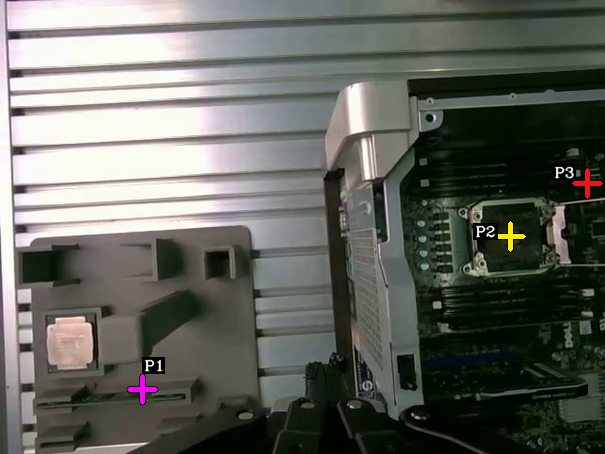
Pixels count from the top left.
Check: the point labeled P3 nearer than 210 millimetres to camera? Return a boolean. False
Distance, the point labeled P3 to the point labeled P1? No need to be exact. 490 millimetres.
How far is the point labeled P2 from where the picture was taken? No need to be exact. 366 millimetres.
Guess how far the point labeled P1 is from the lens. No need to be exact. 368 millimetres.
